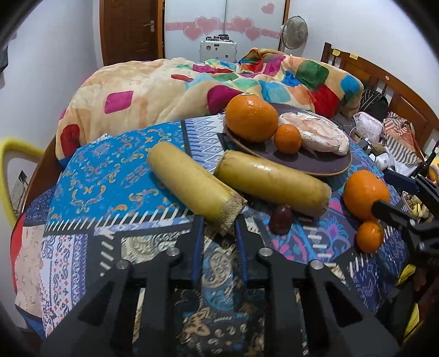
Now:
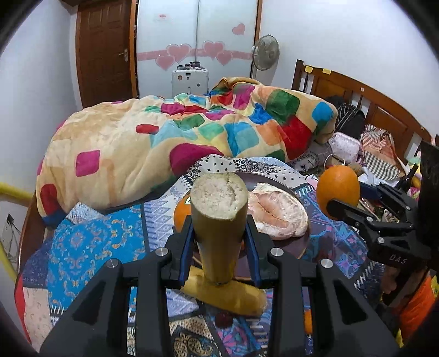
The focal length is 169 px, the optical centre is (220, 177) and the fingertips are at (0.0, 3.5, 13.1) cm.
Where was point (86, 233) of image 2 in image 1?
[114, 142]
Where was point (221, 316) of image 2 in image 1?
[279, 211]
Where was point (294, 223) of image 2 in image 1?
[338, 140]
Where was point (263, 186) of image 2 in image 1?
[303, 115]
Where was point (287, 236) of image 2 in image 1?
[332, 148]
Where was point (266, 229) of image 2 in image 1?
[314, 137]
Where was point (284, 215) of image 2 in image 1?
[327, 134]
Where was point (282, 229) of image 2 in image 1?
[329, 140]
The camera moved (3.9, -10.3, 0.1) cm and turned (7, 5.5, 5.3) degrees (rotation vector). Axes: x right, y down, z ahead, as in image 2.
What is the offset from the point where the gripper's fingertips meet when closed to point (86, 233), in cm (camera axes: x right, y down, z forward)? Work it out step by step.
In image 1: (114, 142)
Lens distortion: too large to triangulate
Estimated depth ~ 20.1 cm
Right of the camera ~ -22.0 cm
Down from the camera ~ 9.3 cm
From the fingertips = (right, down, depth) - fingertips = (-22.0, 9.3, 20.1) - (0.0, 3.5, 13.1) = (-22.0, 5.8, 7.0) cm
If I closed now, would that point be between the fingertips? no
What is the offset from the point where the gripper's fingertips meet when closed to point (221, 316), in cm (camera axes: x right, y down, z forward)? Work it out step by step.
In image 1: (279, 211)
Lens distortion: too large to triangulate
Estimated depth ~ 13.1 cm
Right of the camera ~ 0.2 cm
Down from the camera ~ 14.4 cm
From the fingertips = (right, down, depth) - fingertips = (0.2, 14.4, 13.1) - (0.0, 3.5, 13.1) = (0.2, 10.9, 0.0) cm
If I closed now, would that point be between the fingertips? no
